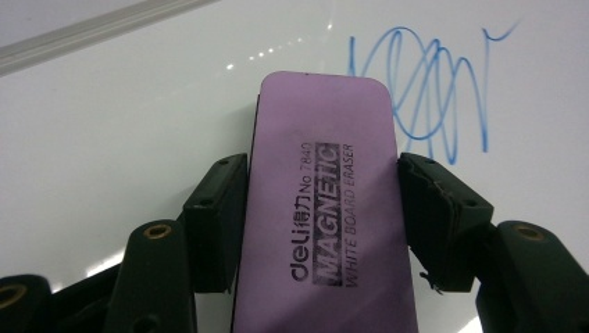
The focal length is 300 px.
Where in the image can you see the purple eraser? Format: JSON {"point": [322, 207]}
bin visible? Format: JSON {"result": false}
